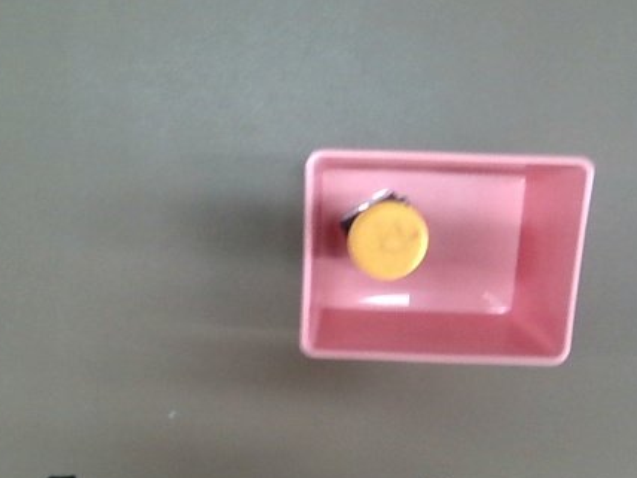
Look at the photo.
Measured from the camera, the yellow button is 28.6 centimeters away.
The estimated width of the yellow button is 4.0 centimeters.
